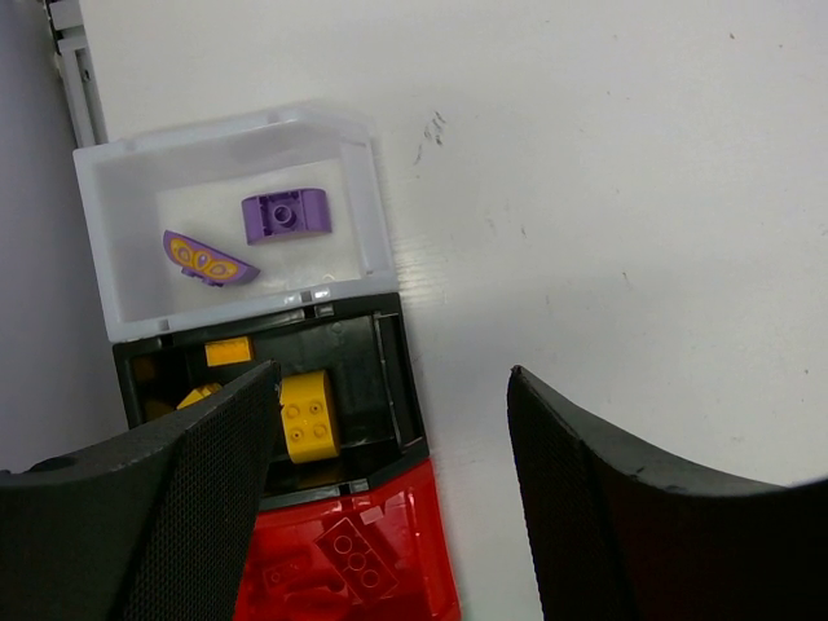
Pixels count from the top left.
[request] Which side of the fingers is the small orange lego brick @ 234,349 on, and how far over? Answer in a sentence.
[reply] The sideways correction needed to align the end effector with the small orange lego brick @ 234,349 is 5.0 inches left.
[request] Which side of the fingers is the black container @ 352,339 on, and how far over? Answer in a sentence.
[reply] The sideways correction needed to align the end effector with the black container is 1.6 inches left.
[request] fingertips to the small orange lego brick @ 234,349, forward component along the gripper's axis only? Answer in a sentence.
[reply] The along-axis distance from the fingertips to the small orange lego brick @ 234,349 works out to 5.4 inches.
